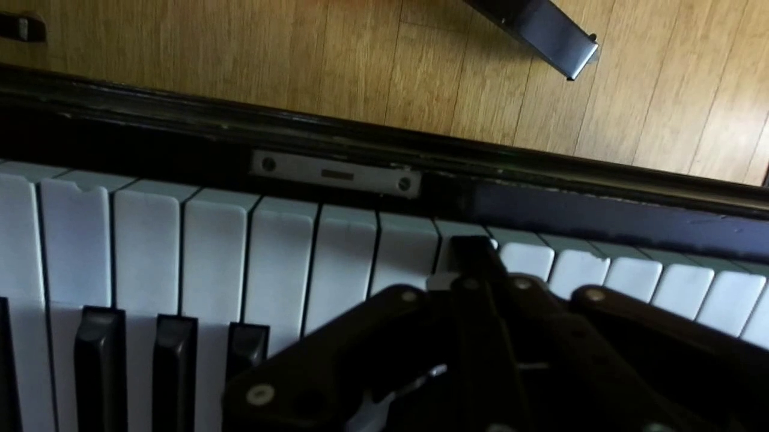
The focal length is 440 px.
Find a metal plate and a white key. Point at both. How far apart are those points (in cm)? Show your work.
Metal plate: pixel (337, 174), depth: about 17.9 cm
White key: pixel (461, 230), depth: about 17.9 cm
Difference across the image: about 5.5 cm
Depth difference = 17.9 - 17.9 = 0.0 cm
Distance = sqrt(difference across the image^2 + depth difference^2) = sqrt(5.5^2 + 0.0^2) = 5.5 cm
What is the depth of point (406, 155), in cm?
18.8
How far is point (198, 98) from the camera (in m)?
0.206
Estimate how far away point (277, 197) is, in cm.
17.9
